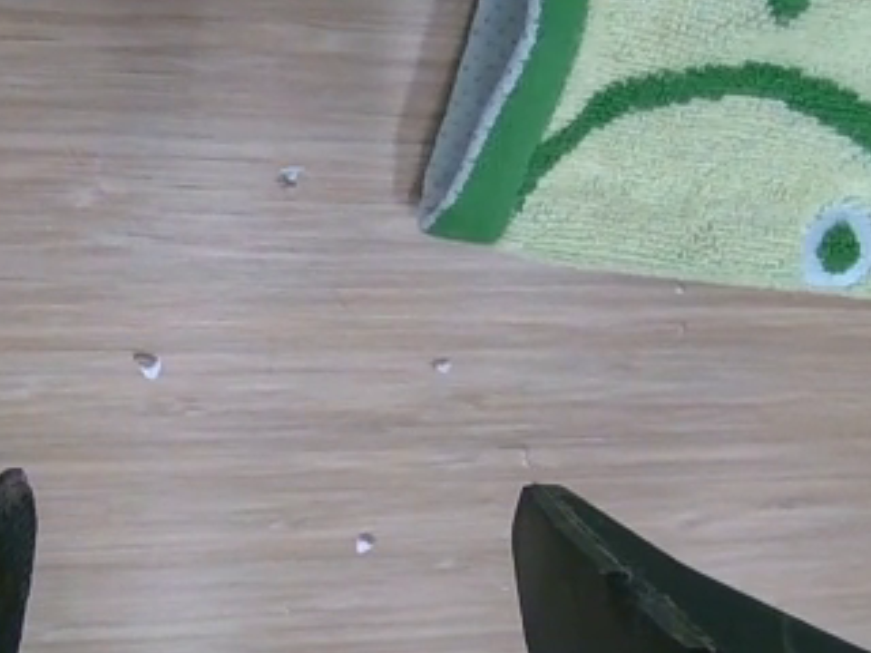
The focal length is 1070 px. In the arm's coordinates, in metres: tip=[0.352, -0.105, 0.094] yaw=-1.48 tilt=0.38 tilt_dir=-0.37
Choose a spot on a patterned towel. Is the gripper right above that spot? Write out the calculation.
Patterned towel: at (828, 4)
Going straight down, the gripper lands at: (215, 250)
Gap right in the image ~ 0.120 m
Gap up in the image ~ 0.047 m
Image right, in the arm's axes = (cos(yaw), sin(yaw)) = (cos(-1.48), sin(-1.48)) = (0.091, -0.996)
Image up, in the arm's axes = (-sin(yaw), cos(yaw)) = (0.996, 0.091)
Move = gap right * image right + gap up * image up = 0.120 * (0.091, -0.996) + 0.047 * (0.996, 0.091) = (0.058, -0.115) m
Target = tip + move = (0.352, -0.105) + (0.058, -0.115) = (0.410, -0.220) m
Length of the move = sqrt(0.058**2 + (-0.115)**2) = 0.129 m
Lined up (within 0.02 m)? 0.129 >= 0.02, so no
